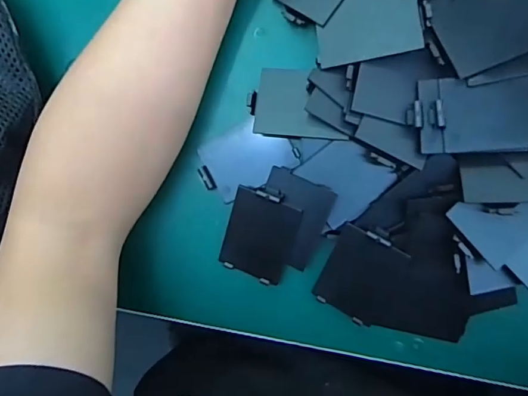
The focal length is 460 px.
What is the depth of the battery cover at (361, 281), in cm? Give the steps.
Endpoints: (383, 238), (343, 312)
True span ~ 5.5 cm
Apparent span = sqrt((383 - 343)**2 + (312 - 238)**2) = 84 px
Depth = focal length * true span / apparent span = 460 * 5.5 / 84 = 30.1 cm
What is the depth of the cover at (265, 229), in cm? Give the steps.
Endpoints: (260, 190), (232, 268)
True span ~ 5.5 cm
Apparent span = sqrt((260 - 232)**2 + (268 - 190)**2) = 83 px
Depth = focal length * true span / apparent span = 460 * 5.5 / 83 = 30.5 cm
